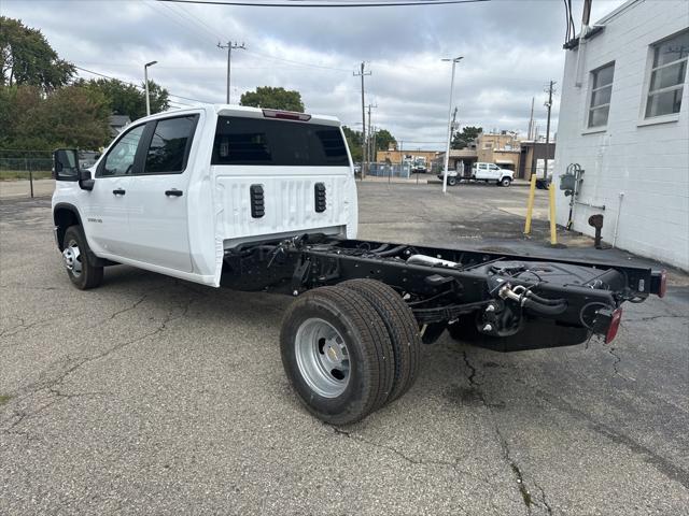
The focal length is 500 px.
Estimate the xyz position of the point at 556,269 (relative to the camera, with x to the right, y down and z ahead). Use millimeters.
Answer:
(1535, 82, 3631)

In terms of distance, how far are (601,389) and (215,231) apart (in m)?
3.43

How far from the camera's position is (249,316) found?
5.53m

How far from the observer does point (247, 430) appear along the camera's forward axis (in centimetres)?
322

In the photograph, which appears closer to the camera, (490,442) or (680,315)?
(490,442)

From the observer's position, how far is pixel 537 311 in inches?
115

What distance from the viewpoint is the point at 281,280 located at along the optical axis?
15.3ft

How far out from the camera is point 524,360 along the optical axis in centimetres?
447

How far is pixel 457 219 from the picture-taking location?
51.8 feet

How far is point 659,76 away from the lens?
975 cm

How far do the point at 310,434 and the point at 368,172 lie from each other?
232 ft

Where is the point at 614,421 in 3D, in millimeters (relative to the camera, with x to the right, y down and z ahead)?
(1838, 1119, 3410)

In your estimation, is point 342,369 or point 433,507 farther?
point 342,369

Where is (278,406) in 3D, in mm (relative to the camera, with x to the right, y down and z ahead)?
(-467, 1052, 3529)

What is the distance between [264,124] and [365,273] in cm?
196

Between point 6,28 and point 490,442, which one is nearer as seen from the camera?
point 490,442

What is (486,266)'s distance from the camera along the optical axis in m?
3.79

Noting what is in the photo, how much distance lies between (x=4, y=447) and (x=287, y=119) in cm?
357

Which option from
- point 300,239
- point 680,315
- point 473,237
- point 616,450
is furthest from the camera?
point 473,237

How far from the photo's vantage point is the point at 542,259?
4.08m

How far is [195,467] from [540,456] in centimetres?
203

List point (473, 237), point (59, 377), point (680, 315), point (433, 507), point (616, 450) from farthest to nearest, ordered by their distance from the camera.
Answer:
1. point (473, 237)
2. point (680, 315)
3. point (59, 377)
4. point (616, 450)
5. point (433, 507)

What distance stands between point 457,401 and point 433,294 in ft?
2.67
